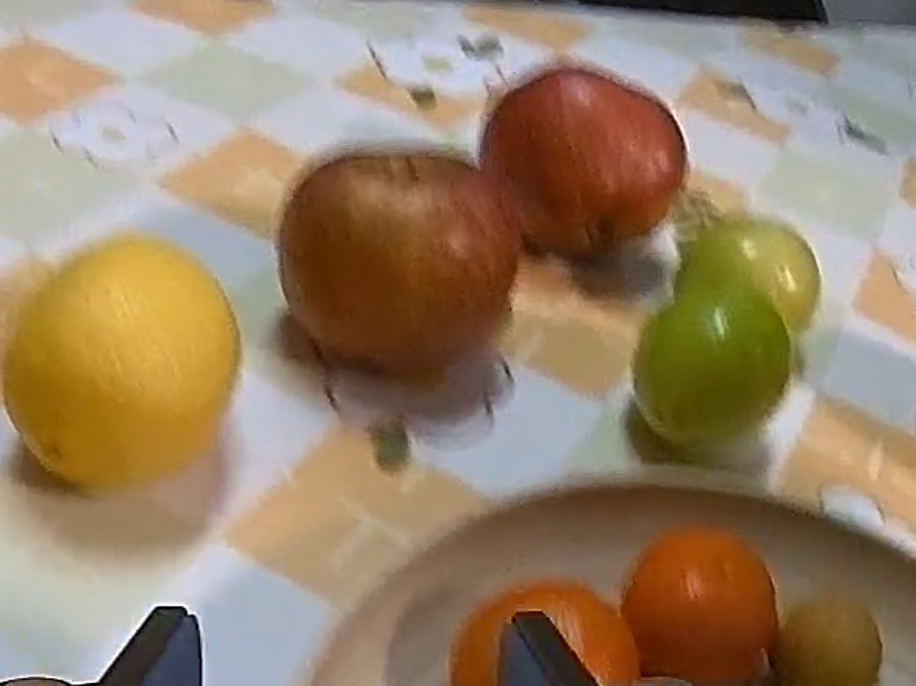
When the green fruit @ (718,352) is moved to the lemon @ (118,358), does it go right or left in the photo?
left
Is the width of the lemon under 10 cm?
yep
